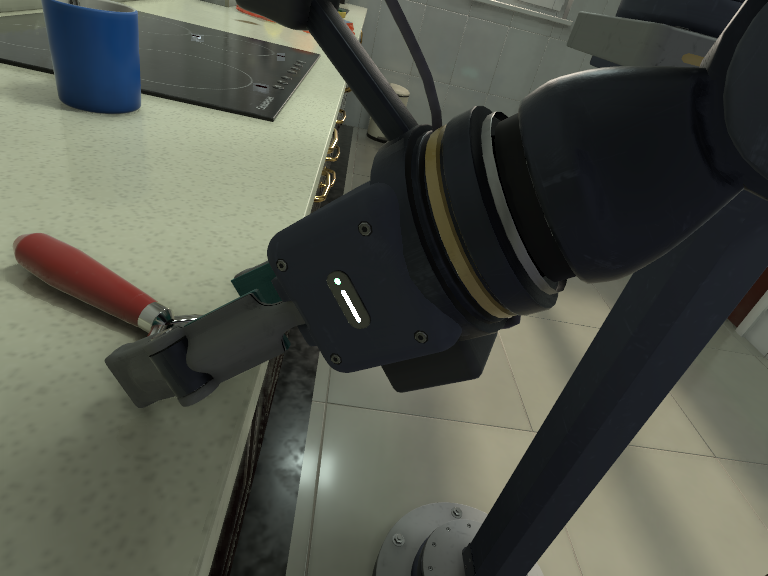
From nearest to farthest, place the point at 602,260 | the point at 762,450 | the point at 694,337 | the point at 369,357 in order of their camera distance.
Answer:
the point at 602,260 < the point at 369,357 < the point at 694,337 < the point at 762,450

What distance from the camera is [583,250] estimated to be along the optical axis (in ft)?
0.37

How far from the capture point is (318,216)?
132 millimetres

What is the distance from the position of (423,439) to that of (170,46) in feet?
3.41

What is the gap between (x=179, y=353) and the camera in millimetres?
159

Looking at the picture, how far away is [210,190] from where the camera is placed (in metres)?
0.39

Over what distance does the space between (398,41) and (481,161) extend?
142.88 inches

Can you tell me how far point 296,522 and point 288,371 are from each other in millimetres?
445

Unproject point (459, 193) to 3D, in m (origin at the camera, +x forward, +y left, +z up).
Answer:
(0.116, -0.019, 0.024)

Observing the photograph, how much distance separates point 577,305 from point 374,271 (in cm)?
209.3

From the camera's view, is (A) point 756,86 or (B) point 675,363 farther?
(B) point 675,363

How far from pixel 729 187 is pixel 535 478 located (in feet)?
2.18

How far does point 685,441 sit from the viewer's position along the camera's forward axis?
146.2cm

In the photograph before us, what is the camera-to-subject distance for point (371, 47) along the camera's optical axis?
3.33 metres

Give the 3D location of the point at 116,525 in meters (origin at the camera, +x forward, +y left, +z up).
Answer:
(0.161, 0.092, -0.082)

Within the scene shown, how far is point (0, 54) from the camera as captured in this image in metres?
0.55

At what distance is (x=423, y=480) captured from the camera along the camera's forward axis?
1138 mm

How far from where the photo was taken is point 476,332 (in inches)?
5.41

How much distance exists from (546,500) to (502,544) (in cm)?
14.5

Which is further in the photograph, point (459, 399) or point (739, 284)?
point (459, 399)

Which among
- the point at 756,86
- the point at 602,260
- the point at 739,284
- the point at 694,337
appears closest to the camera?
the point at 756,86

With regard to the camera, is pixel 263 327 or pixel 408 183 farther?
pixel 263 327

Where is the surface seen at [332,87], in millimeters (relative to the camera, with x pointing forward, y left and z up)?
(828, 91, 356)
